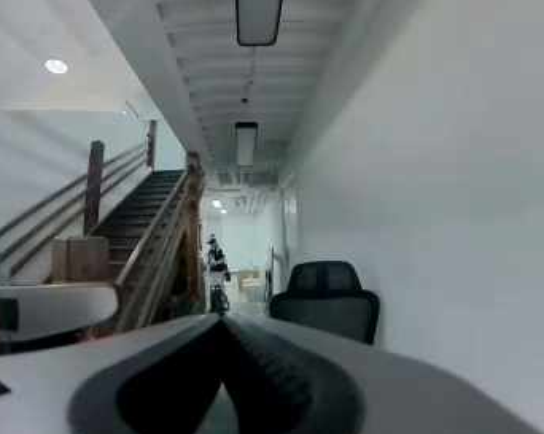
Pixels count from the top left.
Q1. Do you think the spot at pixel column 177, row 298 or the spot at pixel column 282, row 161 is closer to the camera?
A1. The spot at pixel column 177, row 298

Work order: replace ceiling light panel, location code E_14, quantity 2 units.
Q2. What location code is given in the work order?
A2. E_14

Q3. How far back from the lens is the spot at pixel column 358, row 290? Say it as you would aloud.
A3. One hundred fifteen centimetres

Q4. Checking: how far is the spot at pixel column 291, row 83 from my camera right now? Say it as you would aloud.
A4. One hundred eighty-nine centimetres

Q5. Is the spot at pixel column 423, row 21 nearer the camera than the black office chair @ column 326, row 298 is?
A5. Yes

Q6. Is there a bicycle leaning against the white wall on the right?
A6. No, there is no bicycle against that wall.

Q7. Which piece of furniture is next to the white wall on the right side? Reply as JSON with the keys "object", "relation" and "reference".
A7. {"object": "dark mesh-backed chair", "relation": "next to", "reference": "white wall"}

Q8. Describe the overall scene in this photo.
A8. The photo shows a white-walled indoor space with a staircase with wooden posts and railings on the left and a long passage leading to a brighter area in the back. A dark mesh-backed chair stands near the plain wall on the right, and rectangular light fixtures hang from the ceiling. Part of the gripper fills the bottom of the view.

